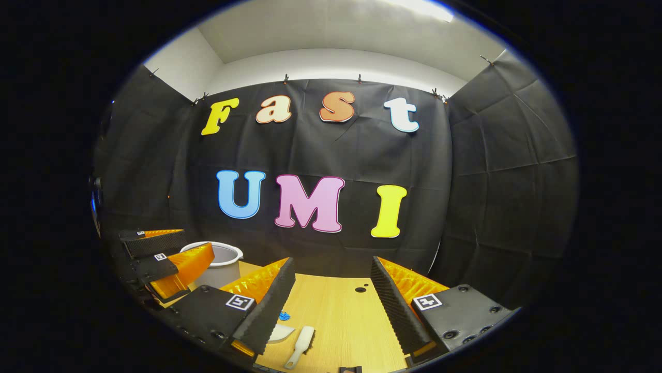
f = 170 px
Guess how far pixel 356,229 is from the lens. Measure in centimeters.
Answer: 80.5 centimeters
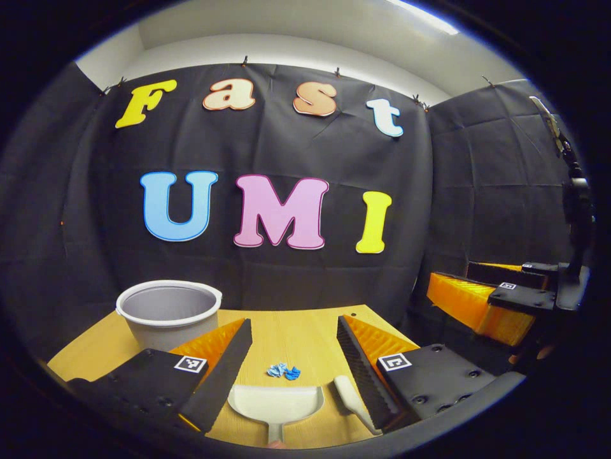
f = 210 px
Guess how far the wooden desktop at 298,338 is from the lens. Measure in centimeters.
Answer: 58.0 centimeters
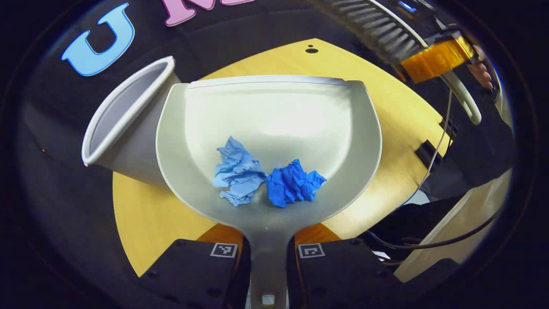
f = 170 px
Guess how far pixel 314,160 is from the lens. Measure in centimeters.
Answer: 15.0 centimeters
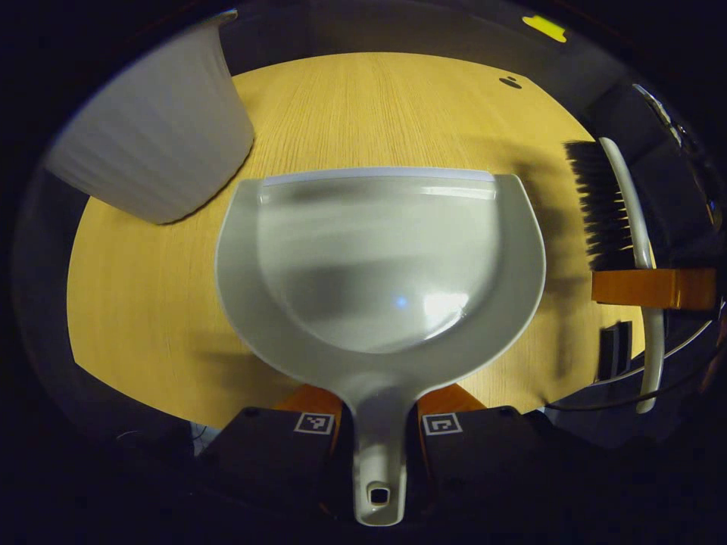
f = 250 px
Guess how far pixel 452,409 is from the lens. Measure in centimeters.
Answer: 8.4 centimeters
